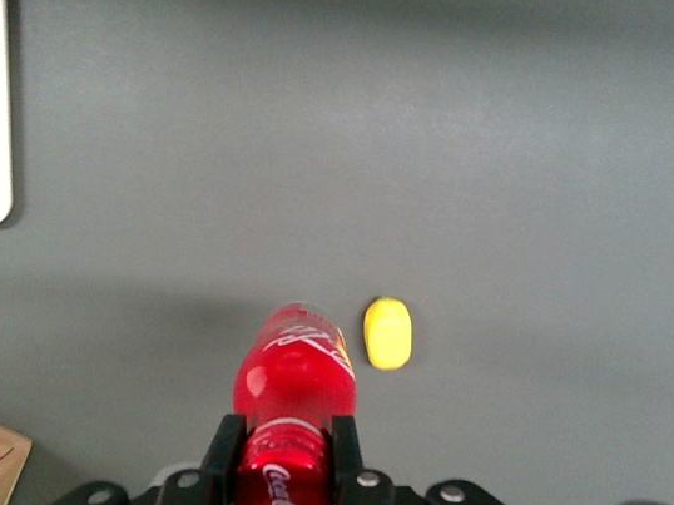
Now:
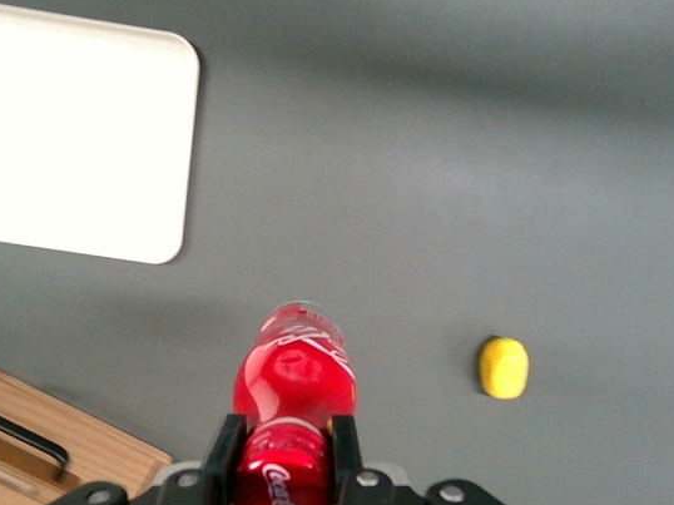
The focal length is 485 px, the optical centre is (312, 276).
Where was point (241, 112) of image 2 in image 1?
[62, 48]
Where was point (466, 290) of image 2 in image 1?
[340, 244]
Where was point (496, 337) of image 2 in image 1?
[379, 298]
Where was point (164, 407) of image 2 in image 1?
[19, 387]
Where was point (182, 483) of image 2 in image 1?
on the gripper
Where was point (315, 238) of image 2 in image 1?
[160, 191]
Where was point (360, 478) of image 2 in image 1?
on the gripper
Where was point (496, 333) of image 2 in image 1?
[380, 294]
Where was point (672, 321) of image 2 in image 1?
[588, 273]
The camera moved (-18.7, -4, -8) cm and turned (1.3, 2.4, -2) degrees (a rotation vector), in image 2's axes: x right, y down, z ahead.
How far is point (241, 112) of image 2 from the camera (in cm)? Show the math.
In image 1: (62, 48)
Lens distortion: small
Corrected for the turn = (62, 48) rotated by (-1.3, -2.4, 2) degrees = (47, 47)
Parallax in x = 47 - 241 = -194 px
Pixels from centre = 47 - 312 = -265 px
Depth = (focal length · move right - pixels from centre · move ahead) / parallax = (485 · (-18.7) - (-265) · (-8)) / (-194) = (-9069.5 - 2120) / (-194) = -11189.5 / (-194) = 57.7 cm
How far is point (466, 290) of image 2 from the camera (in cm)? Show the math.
In image 1: (340, 244)
Lens distortion: small
Corrected for the turn = (340, 244) rotated by (-1.3, -2.4, 2) degrees = (321, 256)
Parallax in x = 321 - 466 = -145 px
Pixels from centre = 321 - 312 = 9 px
Depth = (focal length · move right - pixels from centre · move ahead) / parallax = (485 · (-18.7) - 9 · (-8)) / (-145) = (-9069.5 - (-72)) / (-145) = -8997.5 / (-145) = 62.1 cm
